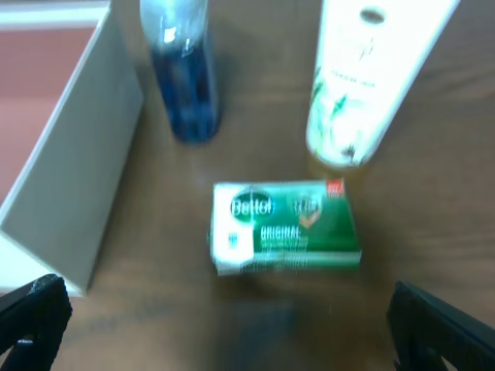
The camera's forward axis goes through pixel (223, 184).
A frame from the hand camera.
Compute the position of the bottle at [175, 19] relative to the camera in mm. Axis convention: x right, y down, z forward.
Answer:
(-29, -101, 203)
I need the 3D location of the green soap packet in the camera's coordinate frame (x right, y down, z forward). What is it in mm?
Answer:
(35, 25, 198)
